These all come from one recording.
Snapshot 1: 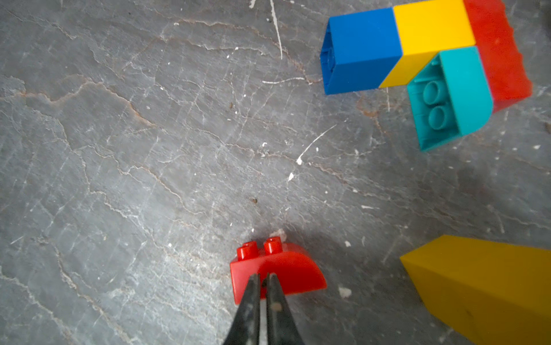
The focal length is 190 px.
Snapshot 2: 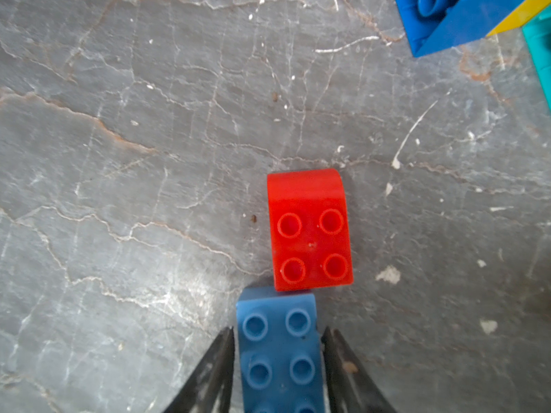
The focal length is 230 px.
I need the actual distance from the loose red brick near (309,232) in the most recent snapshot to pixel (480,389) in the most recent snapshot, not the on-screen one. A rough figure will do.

11 cm.

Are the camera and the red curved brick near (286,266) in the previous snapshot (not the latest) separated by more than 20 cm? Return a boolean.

False

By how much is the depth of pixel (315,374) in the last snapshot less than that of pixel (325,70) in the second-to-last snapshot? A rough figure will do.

6 cm.

